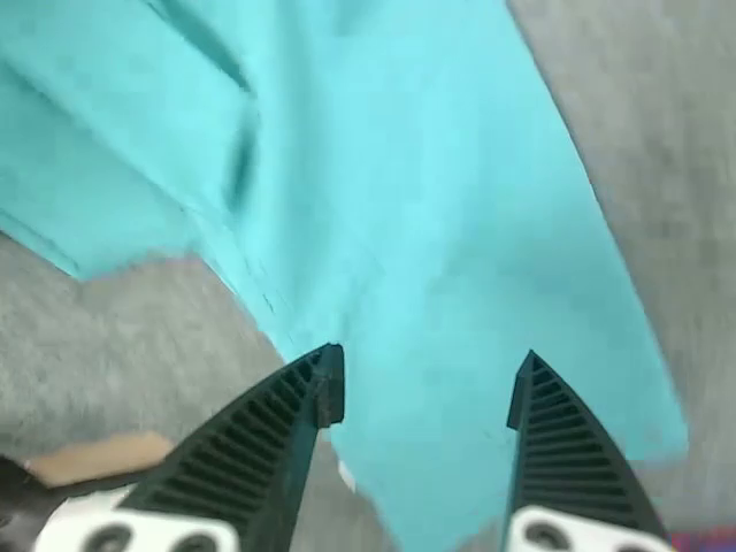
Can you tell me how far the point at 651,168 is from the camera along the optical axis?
0.214 metres

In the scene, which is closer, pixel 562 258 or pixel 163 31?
pixel 163 31

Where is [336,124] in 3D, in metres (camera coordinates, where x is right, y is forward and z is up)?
(-0.017, 0.201, 0.059)

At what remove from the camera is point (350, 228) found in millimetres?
213

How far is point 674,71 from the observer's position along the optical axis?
0.668ft

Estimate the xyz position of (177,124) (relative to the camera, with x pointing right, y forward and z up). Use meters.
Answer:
(-0.075, 0.195, 0.057)

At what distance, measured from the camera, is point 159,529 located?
2.82 inches

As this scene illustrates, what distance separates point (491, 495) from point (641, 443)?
77 mm

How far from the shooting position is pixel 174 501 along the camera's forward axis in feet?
0.262

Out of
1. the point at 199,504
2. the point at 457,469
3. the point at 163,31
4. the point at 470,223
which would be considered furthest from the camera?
the point at 457,469

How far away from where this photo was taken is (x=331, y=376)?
120 mm

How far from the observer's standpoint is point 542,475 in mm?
88

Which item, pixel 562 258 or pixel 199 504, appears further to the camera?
pixel 562 258

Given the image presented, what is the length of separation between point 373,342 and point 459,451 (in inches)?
2.79

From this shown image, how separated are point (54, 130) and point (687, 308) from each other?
271 millimetres

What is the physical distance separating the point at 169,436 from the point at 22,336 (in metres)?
0.074

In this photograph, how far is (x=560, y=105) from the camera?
0.204 m

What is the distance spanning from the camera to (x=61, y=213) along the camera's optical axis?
203 millimetres

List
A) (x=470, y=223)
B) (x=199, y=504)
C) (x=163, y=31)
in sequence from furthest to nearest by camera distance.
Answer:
(x=470, y=223) > (x=163, y=31) > (x=199, y=504)

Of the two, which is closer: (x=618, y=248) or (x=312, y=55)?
(x=312, y=55)

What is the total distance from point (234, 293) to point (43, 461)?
0.120 meters

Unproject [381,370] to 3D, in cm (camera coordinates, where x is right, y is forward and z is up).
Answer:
(0.1, 23.3, -4.2)

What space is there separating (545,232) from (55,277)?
20.2 cm
